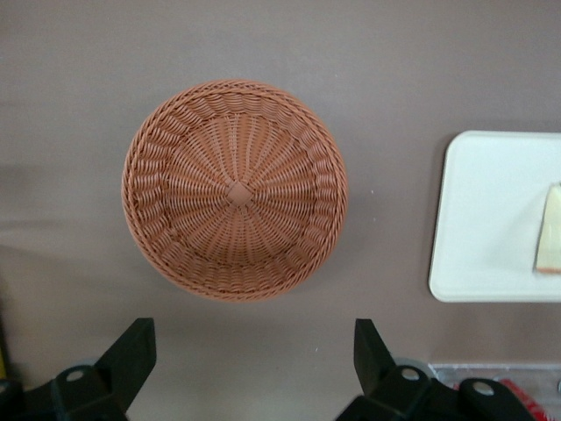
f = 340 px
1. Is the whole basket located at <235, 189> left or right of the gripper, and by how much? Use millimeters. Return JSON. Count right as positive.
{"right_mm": -53}
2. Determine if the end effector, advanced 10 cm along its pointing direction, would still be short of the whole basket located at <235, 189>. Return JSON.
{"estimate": true}
